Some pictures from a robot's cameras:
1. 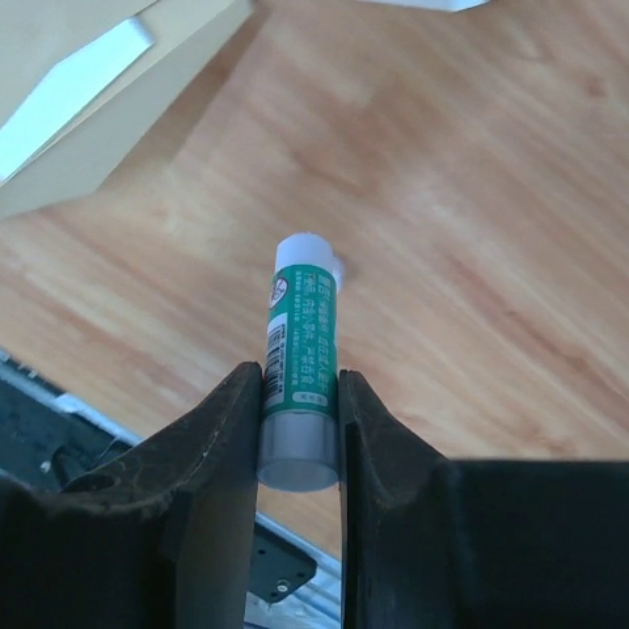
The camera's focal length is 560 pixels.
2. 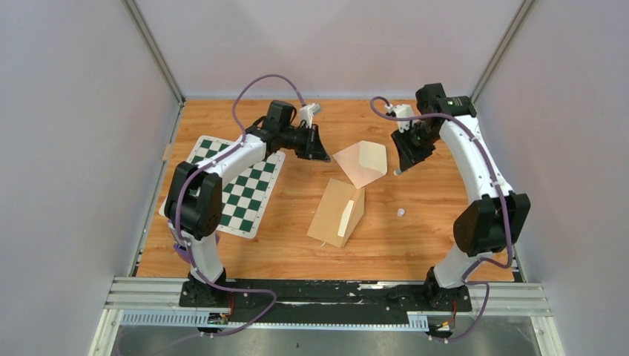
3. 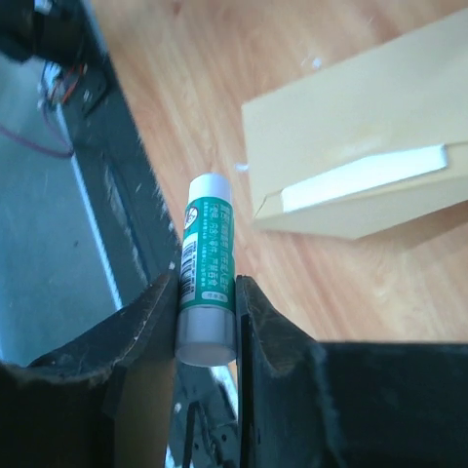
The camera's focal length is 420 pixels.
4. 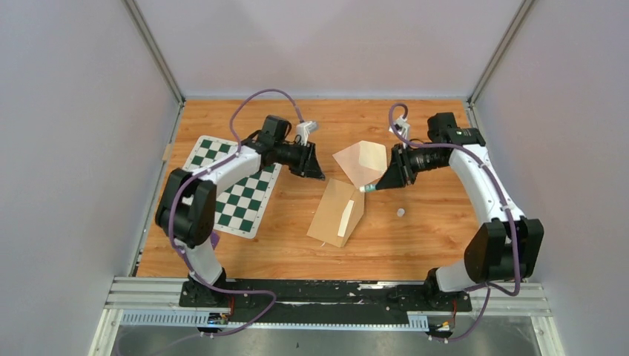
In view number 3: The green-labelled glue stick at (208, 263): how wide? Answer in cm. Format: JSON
{"value_cm": 1.8}
